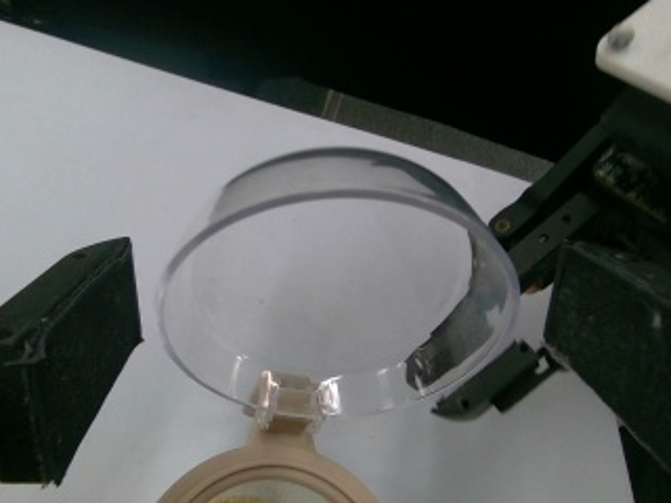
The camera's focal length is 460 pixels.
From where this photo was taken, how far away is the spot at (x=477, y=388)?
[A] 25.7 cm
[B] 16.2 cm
B

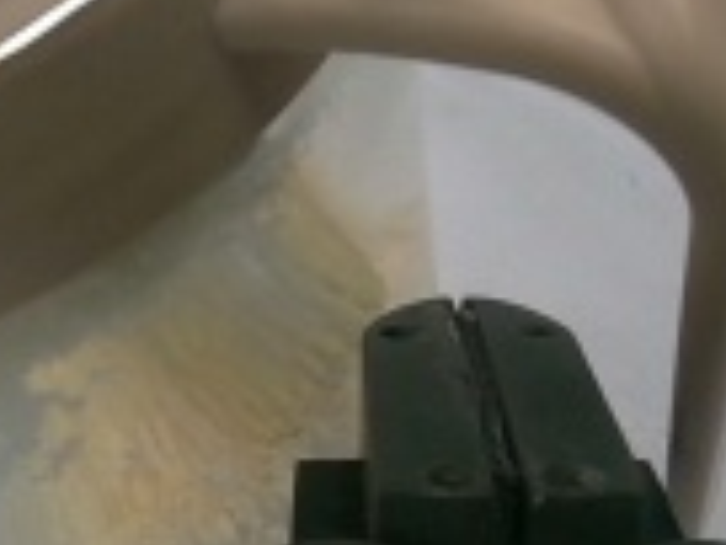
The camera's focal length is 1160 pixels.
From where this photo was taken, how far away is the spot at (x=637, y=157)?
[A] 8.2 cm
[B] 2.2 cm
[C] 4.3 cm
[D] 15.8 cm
D

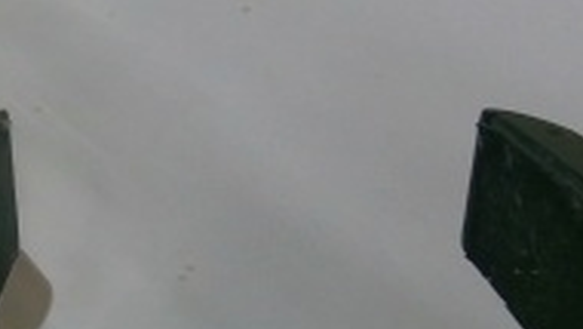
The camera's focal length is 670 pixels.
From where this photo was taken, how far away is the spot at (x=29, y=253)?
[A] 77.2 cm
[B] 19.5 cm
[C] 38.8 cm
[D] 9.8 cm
B

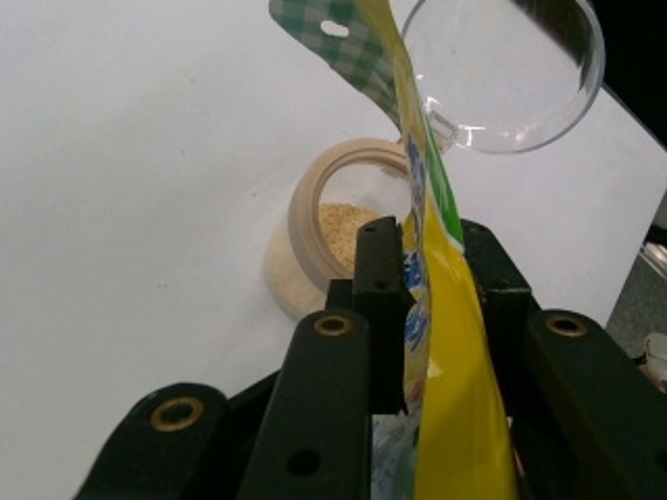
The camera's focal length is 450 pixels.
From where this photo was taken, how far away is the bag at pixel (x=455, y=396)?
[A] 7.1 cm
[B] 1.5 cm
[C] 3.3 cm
A

